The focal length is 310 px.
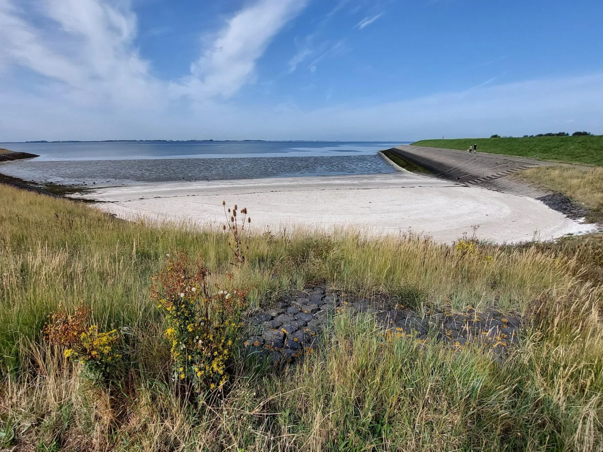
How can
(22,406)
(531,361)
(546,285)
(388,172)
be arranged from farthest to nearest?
(388,172) → (546,285) → (531,361) → (22,406)

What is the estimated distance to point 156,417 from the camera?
1.98 meters

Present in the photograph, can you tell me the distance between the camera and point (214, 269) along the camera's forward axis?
17.8 ft

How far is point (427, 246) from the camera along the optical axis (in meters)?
7.05

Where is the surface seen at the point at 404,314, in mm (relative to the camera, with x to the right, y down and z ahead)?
(1304, 1129, 3971)

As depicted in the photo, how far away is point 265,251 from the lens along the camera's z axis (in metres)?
6.42

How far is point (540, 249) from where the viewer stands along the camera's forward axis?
8.31m

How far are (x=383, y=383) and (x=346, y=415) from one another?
37cm

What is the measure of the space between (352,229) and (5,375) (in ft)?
23.1

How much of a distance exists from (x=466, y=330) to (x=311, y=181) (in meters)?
28.9

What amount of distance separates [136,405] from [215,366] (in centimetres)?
64

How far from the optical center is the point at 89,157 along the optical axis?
71062 millimetres

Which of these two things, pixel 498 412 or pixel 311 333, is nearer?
pixel 498 412

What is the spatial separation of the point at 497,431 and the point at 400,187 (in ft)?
86.9

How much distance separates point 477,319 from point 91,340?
411cm

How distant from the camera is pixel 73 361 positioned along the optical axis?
2220 mm

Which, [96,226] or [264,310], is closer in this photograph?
[264,310]

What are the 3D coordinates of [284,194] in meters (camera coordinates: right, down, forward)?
(-1.30, -2.41, 23.40)

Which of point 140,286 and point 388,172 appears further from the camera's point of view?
point 388,172

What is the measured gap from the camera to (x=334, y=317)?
3608mm

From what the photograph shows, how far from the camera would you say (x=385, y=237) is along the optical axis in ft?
27.3

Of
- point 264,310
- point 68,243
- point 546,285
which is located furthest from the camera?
point 68,243

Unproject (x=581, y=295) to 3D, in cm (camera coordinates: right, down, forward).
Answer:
(381, 94, 428)
